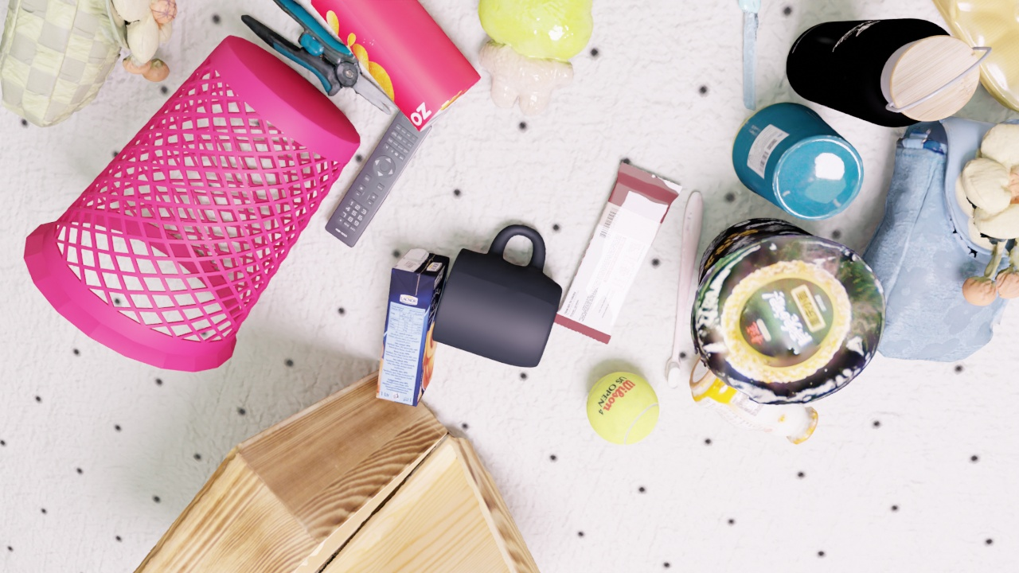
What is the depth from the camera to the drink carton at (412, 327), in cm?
66.3
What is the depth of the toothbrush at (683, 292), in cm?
64.2
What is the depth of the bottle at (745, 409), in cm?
64.0
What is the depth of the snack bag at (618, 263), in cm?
64.1
